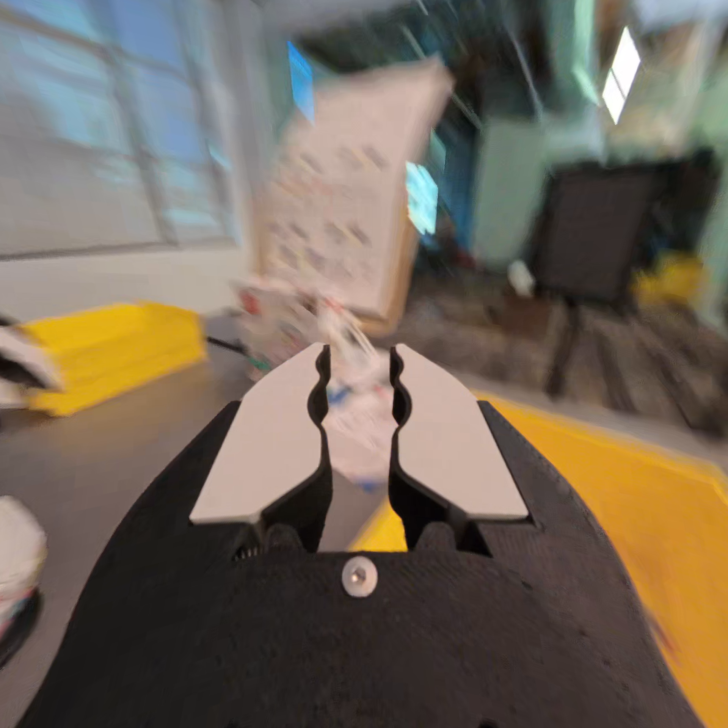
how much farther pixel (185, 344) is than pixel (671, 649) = 407 mm.
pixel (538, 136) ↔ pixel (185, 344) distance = 5584 mm.
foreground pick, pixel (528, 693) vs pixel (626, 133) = Pixel (528, 693).
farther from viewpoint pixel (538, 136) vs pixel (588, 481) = Pixel (538, 136).
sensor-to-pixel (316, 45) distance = 3103 mm.
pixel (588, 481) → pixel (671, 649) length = 127 mm.
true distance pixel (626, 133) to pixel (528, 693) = 5639 mm.
